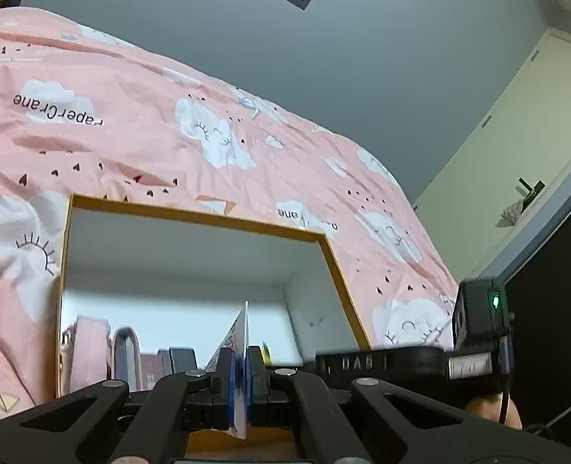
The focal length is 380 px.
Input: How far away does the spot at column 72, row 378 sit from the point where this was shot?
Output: 19.8 cm
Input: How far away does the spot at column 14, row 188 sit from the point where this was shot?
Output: 33.5 cm
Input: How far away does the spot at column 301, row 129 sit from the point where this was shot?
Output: 118.3 cm
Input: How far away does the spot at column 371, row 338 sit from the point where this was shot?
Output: 51.3 cm
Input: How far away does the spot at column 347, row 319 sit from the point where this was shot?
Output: 38.6 cm
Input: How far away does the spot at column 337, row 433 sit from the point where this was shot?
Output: 7.1 cm
